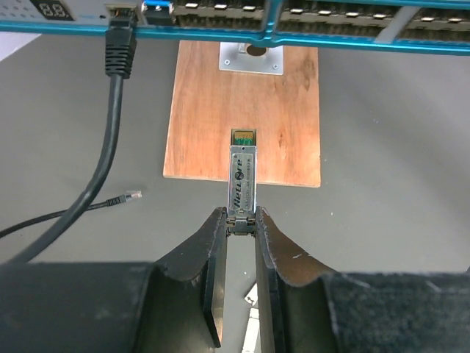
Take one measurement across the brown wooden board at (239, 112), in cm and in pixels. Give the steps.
True size ≈ 22.5 cm
Endpoints: (170, 109), (320, 117)
Apparent size = √((320 − 170)² + (117 − 109)²) = 150 px
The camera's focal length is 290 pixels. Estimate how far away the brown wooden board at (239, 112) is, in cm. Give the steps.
Depth = focal length × true size ÷ apparent size = 290 × 22.5 ÷ 150 = 43.5 cm
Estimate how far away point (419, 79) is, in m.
0.48
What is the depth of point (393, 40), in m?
0.16
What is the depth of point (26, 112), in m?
0.41
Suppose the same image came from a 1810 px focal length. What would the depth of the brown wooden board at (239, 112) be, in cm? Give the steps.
Depth = focal length × true size ÷ apparent size = 1810 × 22.5 ÷ 150 = 271.5 cm
